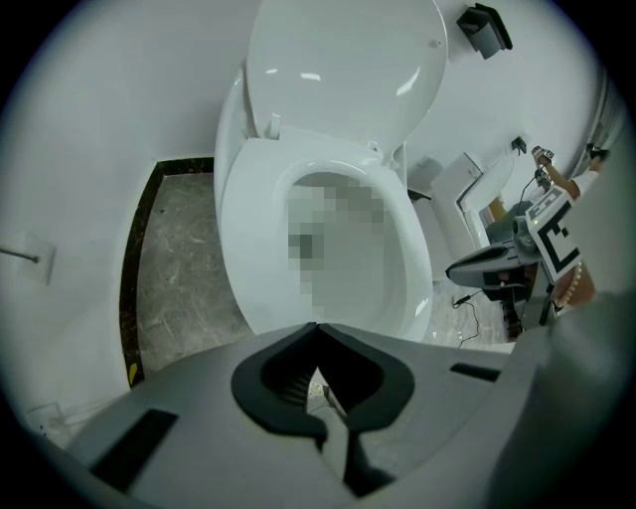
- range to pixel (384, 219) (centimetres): 31
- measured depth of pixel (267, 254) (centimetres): 17
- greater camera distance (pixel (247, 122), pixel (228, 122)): pixel (247, 122)
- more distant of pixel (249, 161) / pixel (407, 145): pixel (407, 145)
